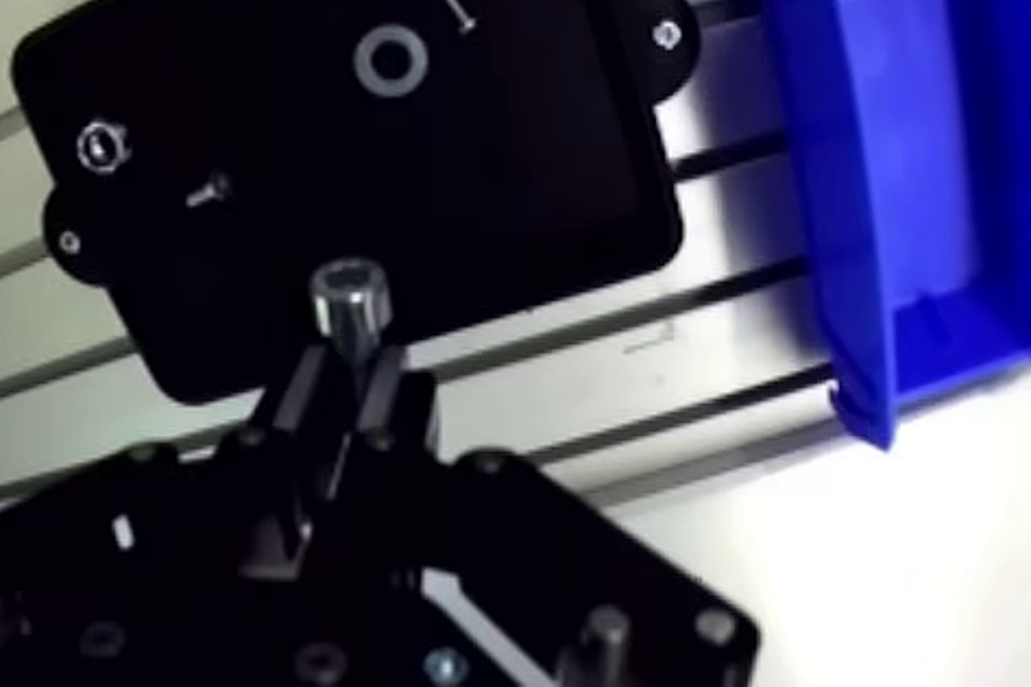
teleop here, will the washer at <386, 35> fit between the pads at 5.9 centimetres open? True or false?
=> true
